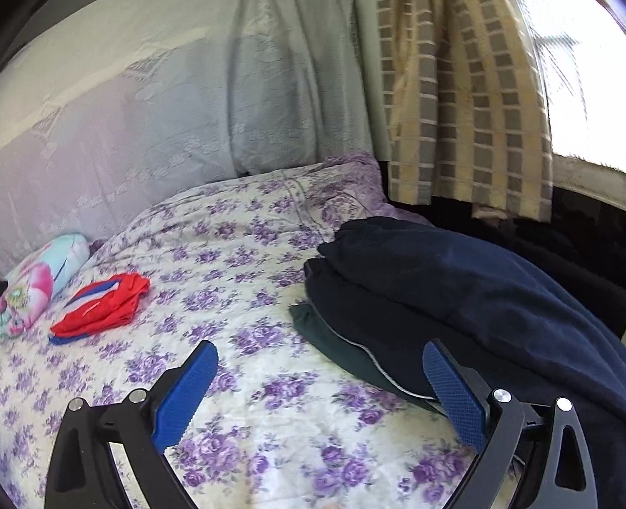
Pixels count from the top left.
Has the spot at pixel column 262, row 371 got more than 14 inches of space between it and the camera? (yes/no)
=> No.
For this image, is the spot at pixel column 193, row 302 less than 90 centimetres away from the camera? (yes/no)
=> Yes.
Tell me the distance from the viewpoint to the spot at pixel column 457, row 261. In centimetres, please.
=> From the lens, the spot at pixel column 457, row 261 is about 23.3 centimetres away.
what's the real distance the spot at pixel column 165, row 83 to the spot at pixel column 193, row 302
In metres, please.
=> The distance from the spot at pixel column 165, row 83 to the spot at pixel column 193, row 302 is 0.673 metres.
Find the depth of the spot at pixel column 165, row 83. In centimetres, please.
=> The camera sees the spot at pixel column 165, row 83 at a depth of 55.7 centimetres.
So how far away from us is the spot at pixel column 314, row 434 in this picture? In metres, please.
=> In camera coordinates, the spot at pixel column 314, row 434 has a depth of 0.170 metres.
